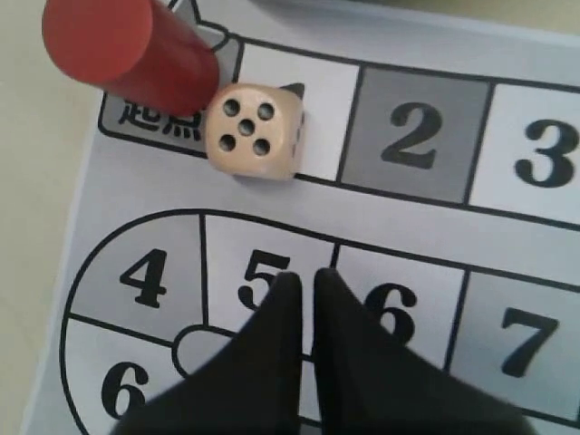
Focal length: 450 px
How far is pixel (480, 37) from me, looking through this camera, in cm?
That's 16.0 centimetres.

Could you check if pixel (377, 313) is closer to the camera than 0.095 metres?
no

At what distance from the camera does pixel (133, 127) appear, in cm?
It's 18.1 centimetres away.

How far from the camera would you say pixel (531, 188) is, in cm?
Maybe 15.7 centimetres.

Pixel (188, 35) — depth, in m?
The camera is 0.147 metres from pixel (188, 35).

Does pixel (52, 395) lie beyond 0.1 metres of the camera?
yes

